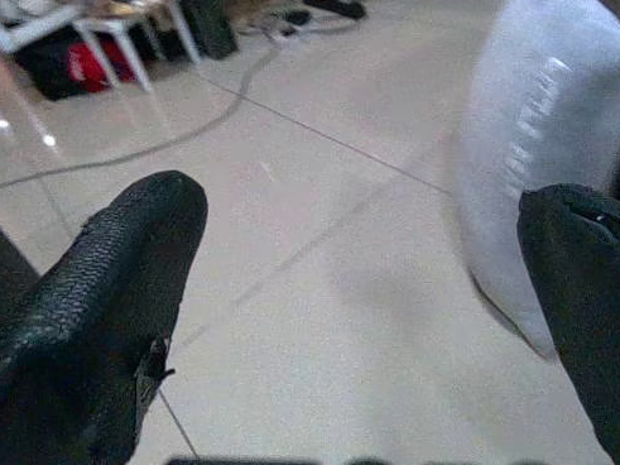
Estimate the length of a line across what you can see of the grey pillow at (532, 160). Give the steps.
Real size ≈ 17.5 cm
Edges: (463, 136), (609, 188)
Size in the image = √((609 − 463)² + (188 − 136)²) = 155 px
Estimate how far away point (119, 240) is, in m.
0.070
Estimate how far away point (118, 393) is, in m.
0.067
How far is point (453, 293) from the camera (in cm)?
75.8
